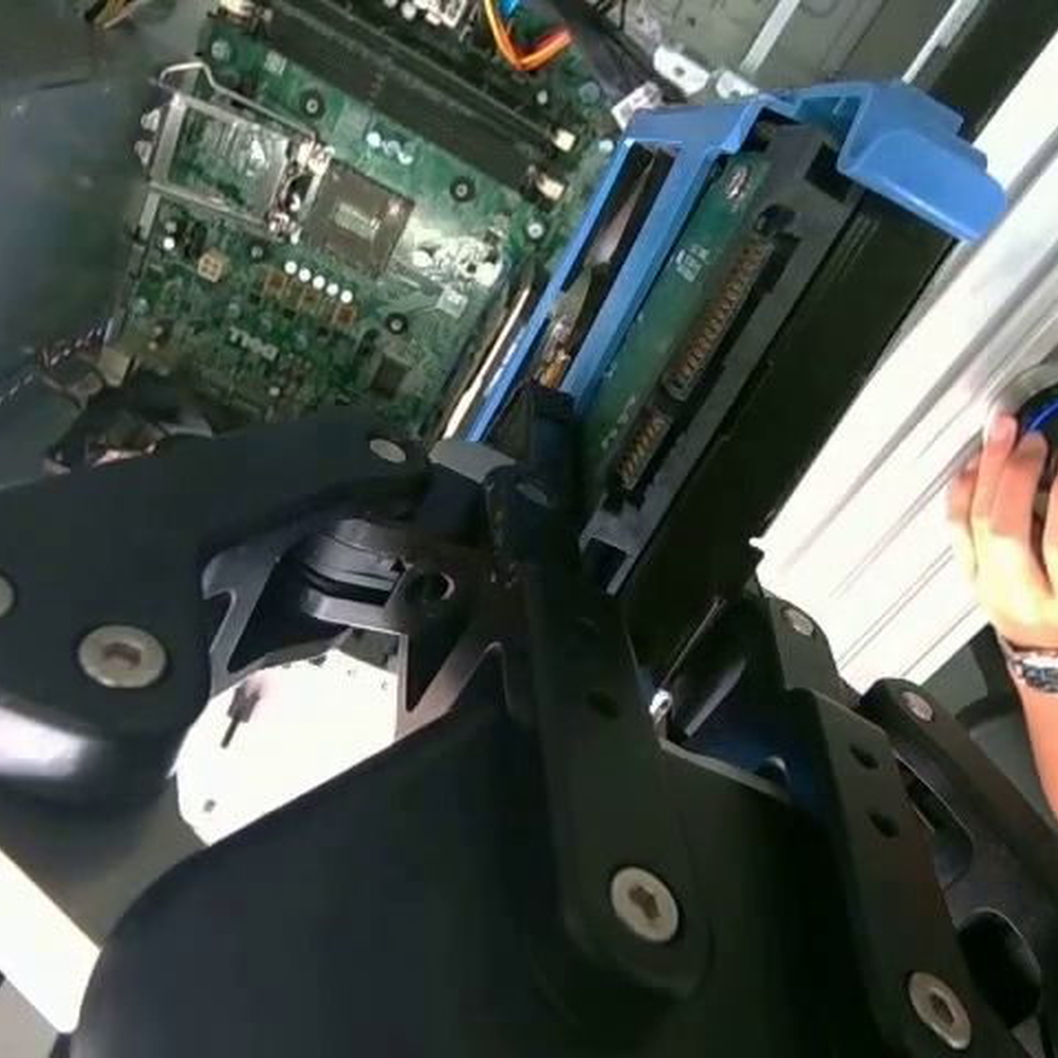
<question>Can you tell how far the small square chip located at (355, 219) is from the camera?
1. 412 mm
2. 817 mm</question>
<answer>1</answer>
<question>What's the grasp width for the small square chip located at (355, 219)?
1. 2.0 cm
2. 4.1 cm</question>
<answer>2</answer>
